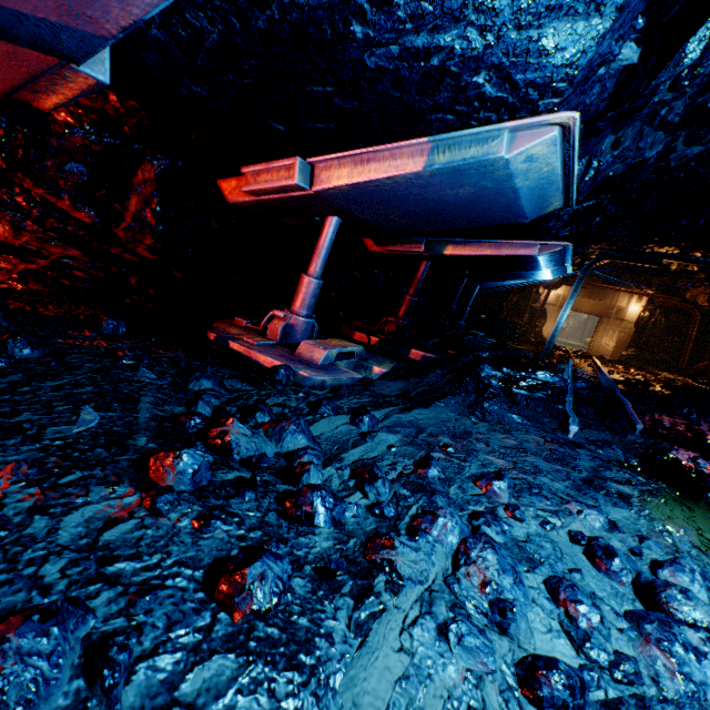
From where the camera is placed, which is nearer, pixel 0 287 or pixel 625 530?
pixel 625 530

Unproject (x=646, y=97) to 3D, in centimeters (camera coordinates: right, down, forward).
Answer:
(269, -238, 327)

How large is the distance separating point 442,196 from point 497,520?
2506 mm

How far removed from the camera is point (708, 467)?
4070 millimetres

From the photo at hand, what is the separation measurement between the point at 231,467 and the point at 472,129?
2.48 m

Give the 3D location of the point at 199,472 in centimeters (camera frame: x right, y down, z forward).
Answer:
(-66, 50, 150)

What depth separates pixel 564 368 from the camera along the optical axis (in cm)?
1003

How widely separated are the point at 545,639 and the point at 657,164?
461 cm

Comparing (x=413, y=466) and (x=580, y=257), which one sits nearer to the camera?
(x=413, y=466)

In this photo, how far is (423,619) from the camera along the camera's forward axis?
125 cm

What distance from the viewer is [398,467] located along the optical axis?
2266mm

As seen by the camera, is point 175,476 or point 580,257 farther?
point 580,257

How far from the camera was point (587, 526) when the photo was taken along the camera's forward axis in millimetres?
2156

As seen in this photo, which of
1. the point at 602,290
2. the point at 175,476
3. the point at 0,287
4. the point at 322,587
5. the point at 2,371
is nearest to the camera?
the point at 322,587

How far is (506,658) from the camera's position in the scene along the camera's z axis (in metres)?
1.20

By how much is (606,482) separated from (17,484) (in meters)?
3.65

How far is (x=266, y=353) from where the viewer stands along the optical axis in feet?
11.5

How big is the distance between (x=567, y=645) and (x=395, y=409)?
6.49ft

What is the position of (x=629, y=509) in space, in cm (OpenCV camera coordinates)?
(194, 110, 251)

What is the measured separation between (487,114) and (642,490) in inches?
123

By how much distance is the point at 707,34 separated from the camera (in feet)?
9.43

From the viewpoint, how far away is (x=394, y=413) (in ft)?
10.1

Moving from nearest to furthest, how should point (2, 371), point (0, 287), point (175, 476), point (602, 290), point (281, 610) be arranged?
point (281, 610), point (175, 476), point (2, 371), point (0, 287), point (602, 290)
